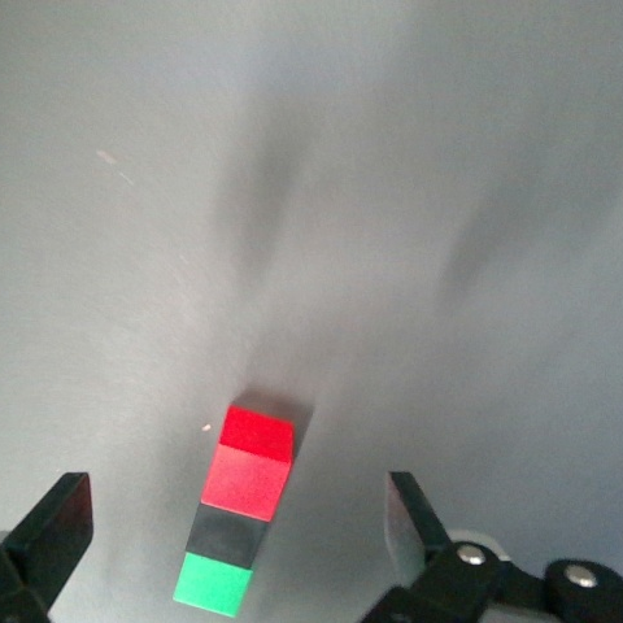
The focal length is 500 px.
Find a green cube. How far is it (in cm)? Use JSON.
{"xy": [210, 584], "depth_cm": 24.9}
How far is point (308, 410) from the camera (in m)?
0.254
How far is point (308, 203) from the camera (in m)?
0.220
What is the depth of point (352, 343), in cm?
24.0
